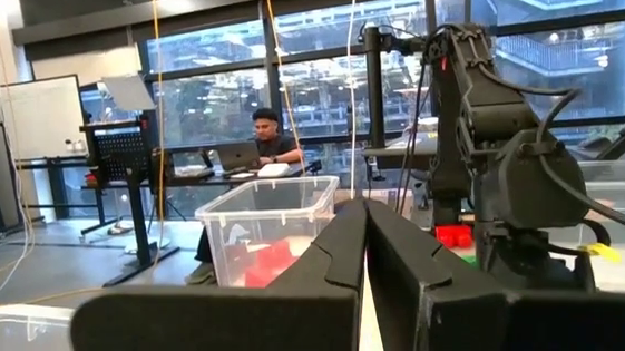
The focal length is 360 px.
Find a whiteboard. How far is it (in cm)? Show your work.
Position in the image: (40, 101)
Edges: (37, 80), (48, 157)
Span in the image = √((48 − 37)² + (157 − 80)²) = 78 px
Real span ≈ 70.9 cm
Distance = focal length × real span ÷ span in the image = 360 × 70.9 ÷ 78 = 327.2 cm
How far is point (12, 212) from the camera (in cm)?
370.9
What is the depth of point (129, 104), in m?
3.382
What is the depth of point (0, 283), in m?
2.739
